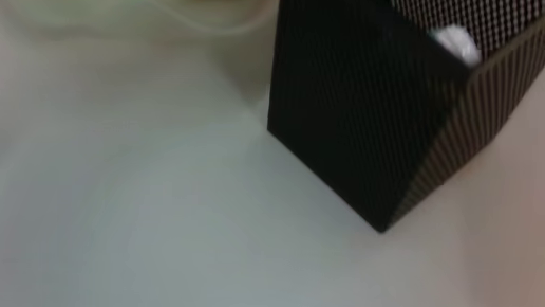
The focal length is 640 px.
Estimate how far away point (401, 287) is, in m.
0.256
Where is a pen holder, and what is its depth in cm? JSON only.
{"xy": [397, 109], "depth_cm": 20.6}
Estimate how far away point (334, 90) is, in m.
0.225
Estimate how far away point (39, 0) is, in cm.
32.6
